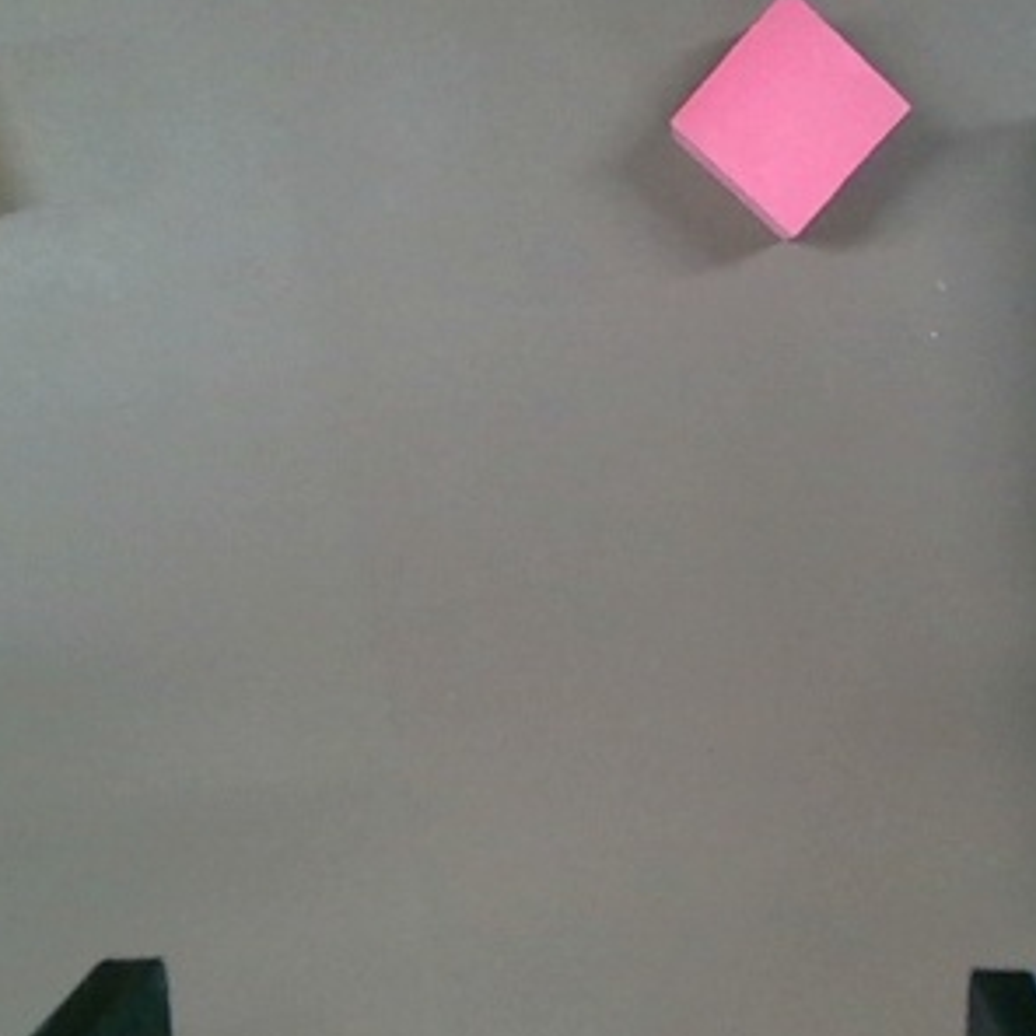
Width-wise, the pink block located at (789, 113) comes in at 5.8 centimeters.
